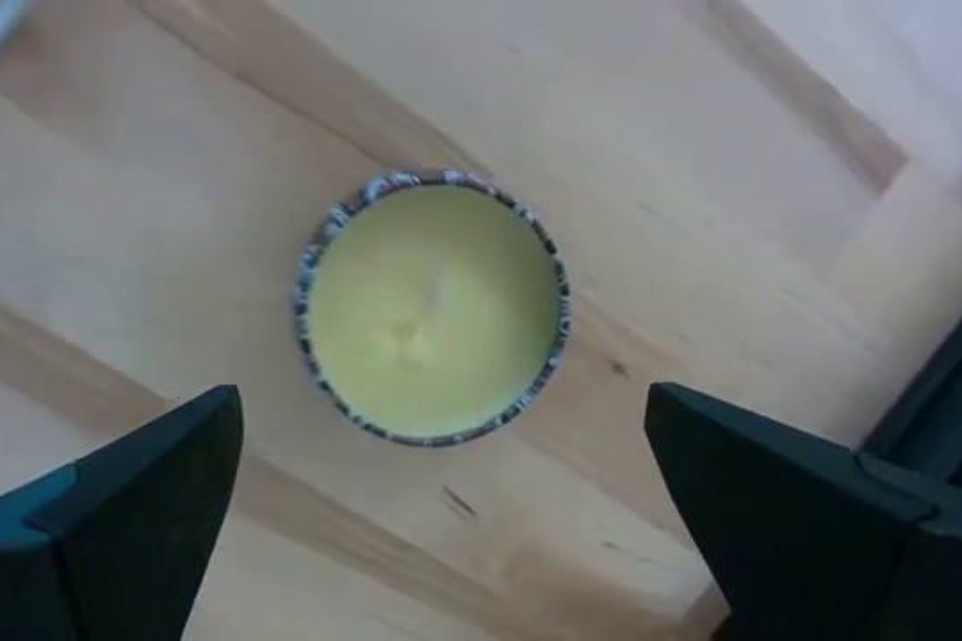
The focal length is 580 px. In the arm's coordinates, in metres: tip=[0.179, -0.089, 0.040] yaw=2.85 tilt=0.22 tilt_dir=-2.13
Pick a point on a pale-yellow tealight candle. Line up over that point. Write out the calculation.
Pale-yellow tealight candle: at (435, 307)
Going straight down, the gripper lands at: (443, 385)
Gap right in the image ≈ -0.002 m
Gap up in the image ≈ 0.017 m
Image right, in the arm's axes = (cos(yaw), sin(yaw)) = (cos(2.85), sin(2.85)) = (-0.958, 0.287)
Image up, in the arm's axes = (-sin(yaw), cos(yaw)) = (-0.287, -0.958)
Move = gap right × image right + gap up × image up = -0.002 × (-0.958, 0.287) + 0.017 × (-0.287, -0.958) = (-0.003, -0.017) m
Goal = tip + move = (0.179, -0.089) + (-0.003, -0.017) = (0.176, -0.106) m
Length of the move = √((-0.003)² + (-0.017)²) = 0.017 m
Already lined up (within 0.02 m)? 0.017 < 0.02, so yes
